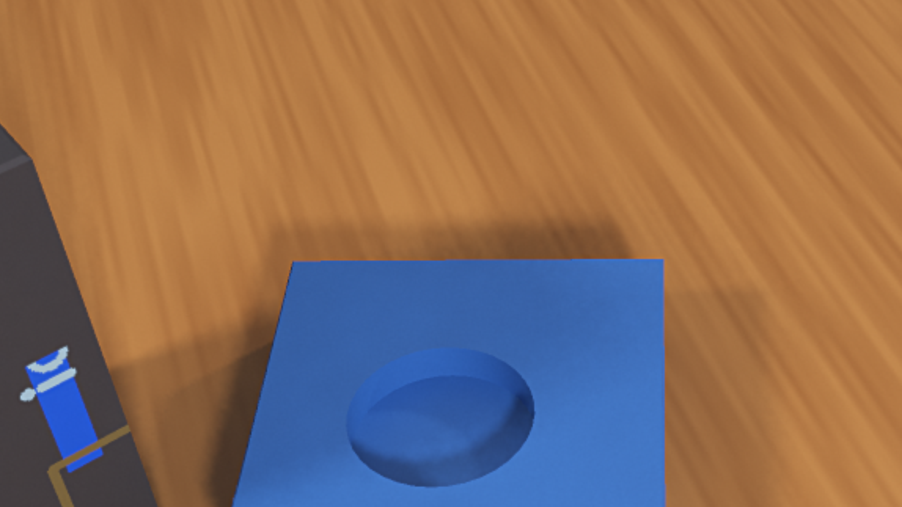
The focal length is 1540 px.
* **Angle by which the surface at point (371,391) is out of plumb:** 0 deg
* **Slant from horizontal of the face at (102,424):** 90 deg
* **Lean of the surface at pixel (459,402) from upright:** 90 deg
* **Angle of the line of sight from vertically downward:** 49 deg
